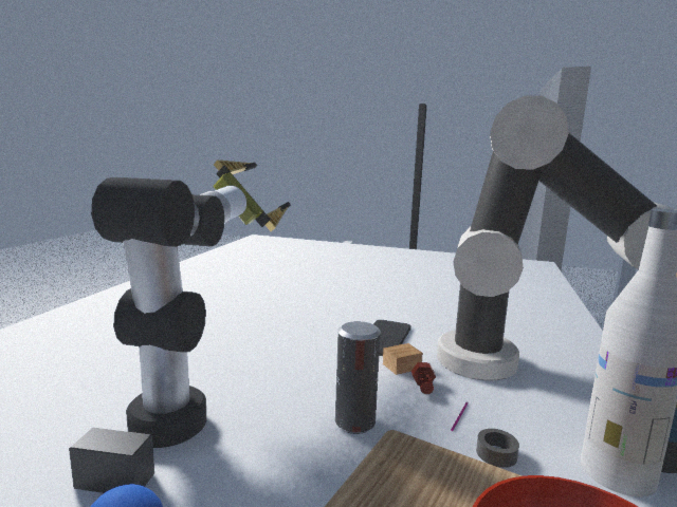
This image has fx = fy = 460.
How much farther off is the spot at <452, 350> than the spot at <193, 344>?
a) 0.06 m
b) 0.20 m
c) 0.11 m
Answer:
b) 0.20 m
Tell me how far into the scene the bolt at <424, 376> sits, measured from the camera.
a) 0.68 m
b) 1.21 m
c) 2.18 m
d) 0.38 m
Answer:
a) 0.68 m
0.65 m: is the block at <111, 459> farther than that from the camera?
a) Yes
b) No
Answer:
b) No
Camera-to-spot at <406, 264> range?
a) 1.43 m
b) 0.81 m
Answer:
a) 1.43 m
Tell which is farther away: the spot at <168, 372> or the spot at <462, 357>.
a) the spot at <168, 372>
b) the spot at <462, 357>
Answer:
b) the spot at <462, 357>
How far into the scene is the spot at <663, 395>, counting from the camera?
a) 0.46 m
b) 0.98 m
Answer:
a) 0.46 m
